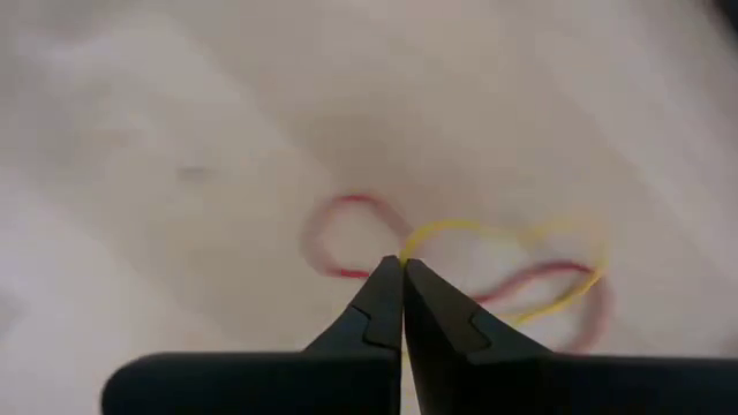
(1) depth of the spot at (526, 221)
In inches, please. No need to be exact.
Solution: Around 7 inches.
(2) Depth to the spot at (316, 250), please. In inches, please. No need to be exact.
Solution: The depth is 7 inches.
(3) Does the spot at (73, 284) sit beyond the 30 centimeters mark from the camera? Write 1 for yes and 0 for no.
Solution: 0
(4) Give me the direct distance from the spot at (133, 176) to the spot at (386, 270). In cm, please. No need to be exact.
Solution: Roughly 13 centimeters.
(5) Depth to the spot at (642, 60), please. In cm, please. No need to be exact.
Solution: The depth is 16 centimeters.
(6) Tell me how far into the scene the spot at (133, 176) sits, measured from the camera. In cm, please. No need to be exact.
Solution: Roughly 16 centimeters.
